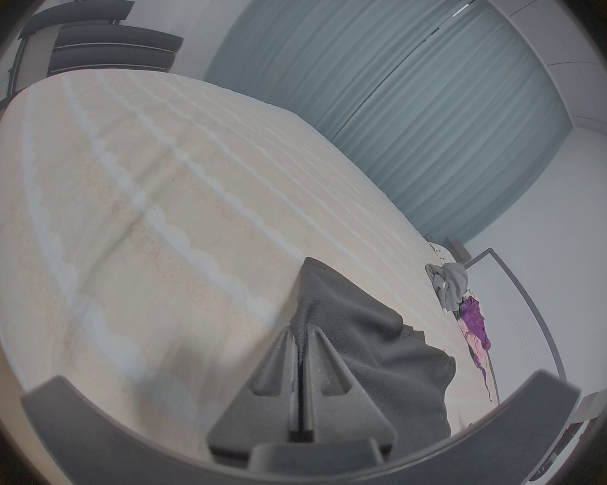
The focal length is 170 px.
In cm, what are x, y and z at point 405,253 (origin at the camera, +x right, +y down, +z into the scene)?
(31.6, 3.6, 49.4)

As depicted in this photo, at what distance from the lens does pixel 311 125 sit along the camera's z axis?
1348 millimetres

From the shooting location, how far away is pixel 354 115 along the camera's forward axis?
1.215 m

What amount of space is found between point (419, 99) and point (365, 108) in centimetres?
45.9

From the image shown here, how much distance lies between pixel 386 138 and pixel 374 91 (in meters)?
0.402

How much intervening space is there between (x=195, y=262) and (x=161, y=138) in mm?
168

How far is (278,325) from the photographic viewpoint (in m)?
0.120

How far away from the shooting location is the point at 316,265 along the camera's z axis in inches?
6.90

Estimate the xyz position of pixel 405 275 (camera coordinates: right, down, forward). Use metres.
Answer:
(0.235, 0.077, 0.367)

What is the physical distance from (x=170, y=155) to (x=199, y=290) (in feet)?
0.498

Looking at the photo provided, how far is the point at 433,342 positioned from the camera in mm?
266

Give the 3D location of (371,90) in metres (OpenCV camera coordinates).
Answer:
(0.548, -1.219, 1.066)

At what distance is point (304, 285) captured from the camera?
145 millimetres

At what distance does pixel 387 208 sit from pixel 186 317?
879 mm

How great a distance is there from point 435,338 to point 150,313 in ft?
1.485

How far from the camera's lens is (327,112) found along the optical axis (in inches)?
49.52

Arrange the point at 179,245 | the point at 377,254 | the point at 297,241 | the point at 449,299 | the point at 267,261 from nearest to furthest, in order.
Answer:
the point at 179,245, the point at 267,261, the point at 297,241, the point at 377,254, the point at 449,299

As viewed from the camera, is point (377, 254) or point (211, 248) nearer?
point (211, 248)

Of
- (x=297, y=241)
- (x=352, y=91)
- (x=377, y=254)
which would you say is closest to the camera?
(x=297, y=241)

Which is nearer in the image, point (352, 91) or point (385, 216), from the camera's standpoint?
point (385, 216)

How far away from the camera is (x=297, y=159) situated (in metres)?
0.373

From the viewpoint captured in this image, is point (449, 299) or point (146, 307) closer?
point (146, 307)

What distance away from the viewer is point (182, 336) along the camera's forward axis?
0.078 metres
